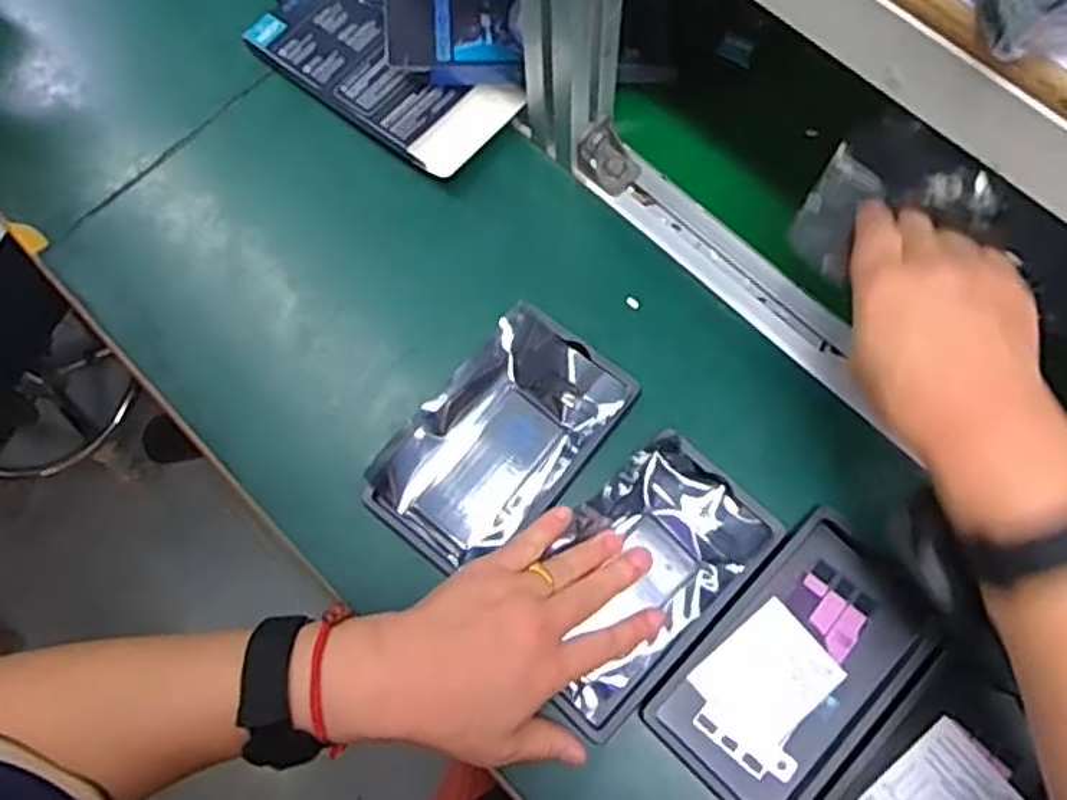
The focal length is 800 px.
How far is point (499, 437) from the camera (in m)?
0.472
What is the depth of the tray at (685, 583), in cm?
45.5
